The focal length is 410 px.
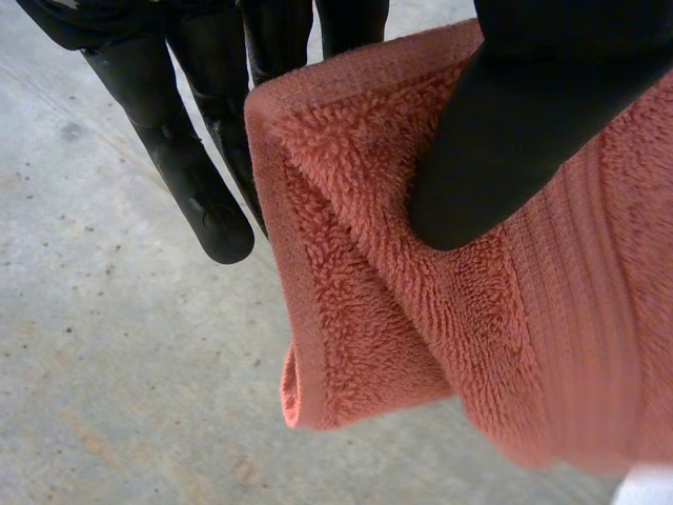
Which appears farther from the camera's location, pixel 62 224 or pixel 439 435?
pixel 62 224

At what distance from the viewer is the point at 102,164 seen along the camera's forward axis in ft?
2.422

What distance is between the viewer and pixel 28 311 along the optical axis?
622mm

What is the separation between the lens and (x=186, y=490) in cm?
53.2

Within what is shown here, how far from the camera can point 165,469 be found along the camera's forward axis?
1.773 feet

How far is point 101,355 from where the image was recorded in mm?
599

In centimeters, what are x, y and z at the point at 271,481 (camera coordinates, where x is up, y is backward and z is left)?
(-29.6, -53.9, 8.6)

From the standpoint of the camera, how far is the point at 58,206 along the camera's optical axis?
70.0cm

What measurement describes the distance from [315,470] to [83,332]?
0.396 meters

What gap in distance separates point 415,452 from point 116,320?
0.477 m

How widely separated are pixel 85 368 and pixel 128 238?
0.696ft

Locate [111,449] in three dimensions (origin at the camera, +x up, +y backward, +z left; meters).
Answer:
(-0.260, -0.548, 0.302)

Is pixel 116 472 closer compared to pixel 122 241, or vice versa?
pixel 116 472

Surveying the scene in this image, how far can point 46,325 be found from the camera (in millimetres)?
615

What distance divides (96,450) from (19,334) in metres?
0.217

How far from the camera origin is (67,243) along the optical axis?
2.204 feet

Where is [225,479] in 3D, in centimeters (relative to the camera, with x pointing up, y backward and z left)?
(-29.3, -53.8, 14.7)

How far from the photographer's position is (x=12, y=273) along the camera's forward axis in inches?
25.47

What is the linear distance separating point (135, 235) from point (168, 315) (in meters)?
0.158

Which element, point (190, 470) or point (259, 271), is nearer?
point (190, 470)

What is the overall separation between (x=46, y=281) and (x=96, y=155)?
24.7 cm
